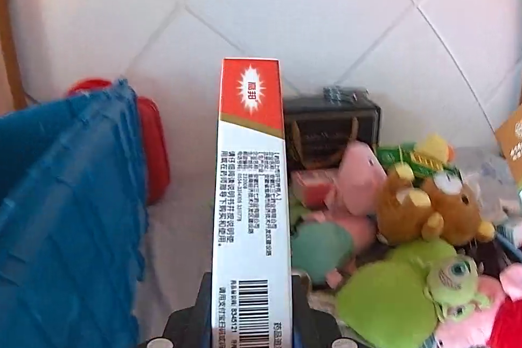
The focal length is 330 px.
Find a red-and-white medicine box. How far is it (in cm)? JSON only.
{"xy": [252, 245], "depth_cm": 10.1}
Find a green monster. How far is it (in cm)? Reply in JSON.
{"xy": [401, 299], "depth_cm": 33.6}
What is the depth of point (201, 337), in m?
0.08
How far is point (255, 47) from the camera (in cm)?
70.6
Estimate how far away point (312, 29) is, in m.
0.69
